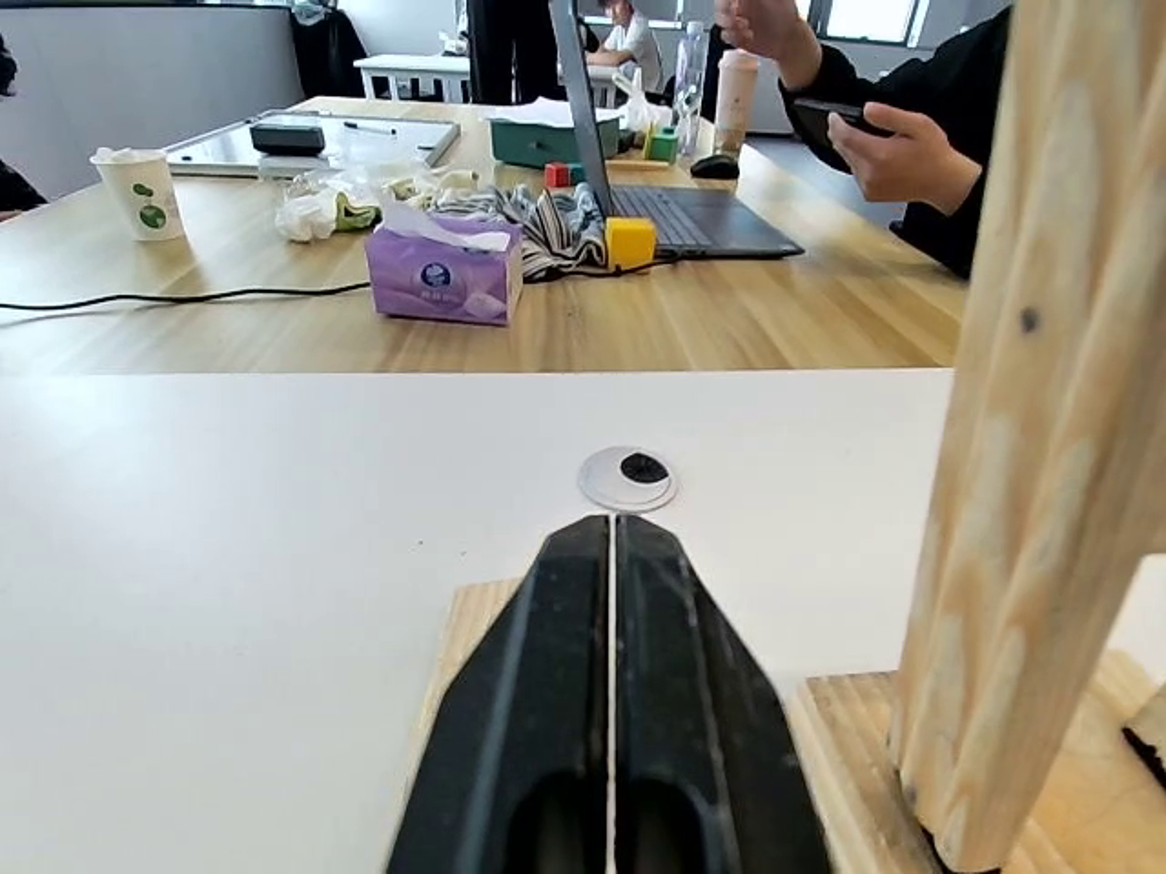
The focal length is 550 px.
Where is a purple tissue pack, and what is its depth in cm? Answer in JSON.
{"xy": [423, 277], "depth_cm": 45.2}
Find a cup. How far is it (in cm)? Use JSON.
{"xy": [135, 173], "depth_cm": 54.4}
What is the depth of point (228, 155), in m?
0.810
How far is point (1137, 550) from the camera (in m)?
0.100
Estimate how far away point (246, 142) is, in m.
0.880
